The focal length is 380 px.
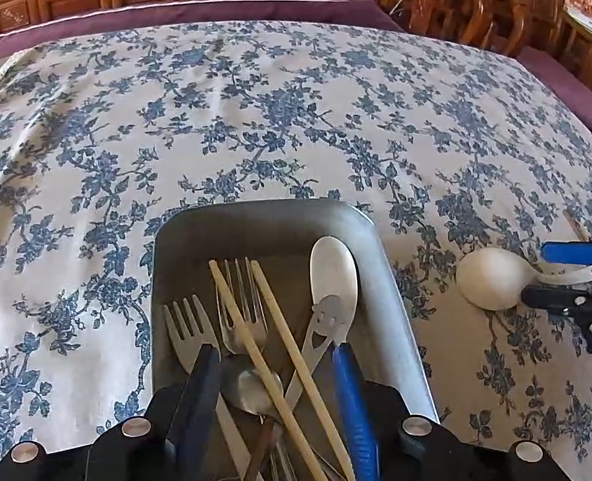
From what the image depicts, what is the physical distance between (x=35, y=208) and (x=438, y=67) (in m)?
0.571

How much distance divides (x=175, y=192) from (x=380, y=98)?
0.895 ft

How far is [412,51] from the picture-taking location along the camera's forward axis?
55.8 cm

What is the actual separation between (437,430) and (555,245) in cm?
26.4

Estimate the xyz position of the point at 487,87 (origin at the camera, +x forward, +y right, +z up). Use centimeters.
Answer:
(51.6, 30.4, 24.3)

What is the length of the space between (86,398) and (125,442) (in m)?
0.148

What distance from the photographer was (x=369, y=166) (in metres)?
0.337

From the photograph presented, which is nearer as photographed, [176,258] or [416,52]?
[176,258]

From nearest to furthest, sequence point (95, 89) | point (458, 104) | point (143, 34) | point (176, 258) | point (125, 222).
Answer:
point (176, 258) → point (125, 222) → point (95, 89) → point (458, 104) → point (143, 34)

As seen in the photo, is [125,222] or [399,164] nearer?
[125,222]

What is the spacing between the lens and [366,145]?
0.353m

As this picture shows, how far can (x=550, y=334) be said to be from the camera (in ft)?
0.802

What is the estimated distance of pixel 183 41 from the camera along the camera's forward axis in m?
0.479

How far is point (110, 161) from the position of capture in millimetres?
306

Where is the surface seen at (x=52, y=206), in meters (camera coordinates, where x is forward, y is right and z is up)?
(0.268, -0.199, 0.031)

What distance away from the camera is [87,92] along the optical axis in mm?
383

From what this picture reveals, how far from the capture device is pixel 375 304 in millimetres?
217
